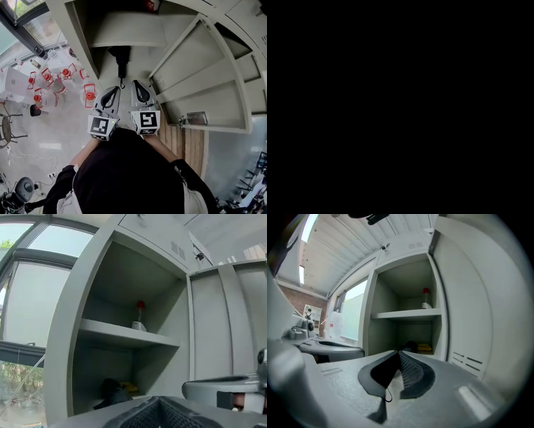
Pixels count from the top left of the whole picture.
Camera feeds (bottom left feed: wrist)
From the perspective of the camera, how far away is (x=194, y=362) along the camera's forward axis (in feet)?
0.71

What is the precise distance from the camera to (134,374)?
49.4 cm

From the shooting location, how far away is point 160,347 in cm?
36.5

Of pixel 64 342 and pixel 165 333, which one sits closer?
pixel 64 342

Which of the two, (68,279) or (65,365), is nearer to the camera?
(65,365)

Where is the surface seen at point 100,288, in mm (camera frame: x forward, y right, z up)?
(475, -144, 145)

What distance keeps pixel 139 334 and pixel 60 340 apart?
15.5 cm

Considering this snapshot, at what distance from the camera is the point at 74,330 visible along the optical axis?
0.480 ft

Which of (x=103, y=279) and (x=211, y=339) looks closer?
(x=211, y=339)

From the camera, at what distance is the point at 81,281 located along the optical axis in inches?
6.38

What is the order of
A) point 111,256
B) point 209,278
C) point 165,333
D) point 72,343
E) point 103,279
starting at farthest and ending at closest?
1. point 103,279
2. point 165,333
3. point 111,256
4. point 209,278
5. point 72,343

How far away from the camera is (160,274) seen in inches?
13.73

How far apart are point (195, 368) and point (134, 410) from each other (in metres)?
0.22

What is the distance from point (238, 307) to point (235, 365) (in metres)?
0.14

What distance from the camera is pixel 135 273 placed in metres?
0.37

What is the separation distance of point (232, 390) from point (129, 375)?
0.54 m

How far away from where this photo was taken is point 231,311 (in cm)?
18.4

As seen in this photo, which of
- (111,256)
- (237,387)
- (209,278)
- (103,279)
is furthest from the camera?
(103,279)

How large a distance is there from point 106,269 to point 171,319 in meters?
0.28

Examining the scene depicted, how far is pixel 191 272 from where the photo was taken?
1.079 ft

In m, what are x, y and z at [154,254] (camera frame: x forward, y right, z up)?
(0.278, 0.050, 0.186)

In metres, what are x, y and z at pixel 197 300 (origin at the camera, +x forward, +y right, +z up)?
(0.273, 0.178, 0.066)

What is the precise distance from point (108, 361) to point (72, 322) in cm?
42.4
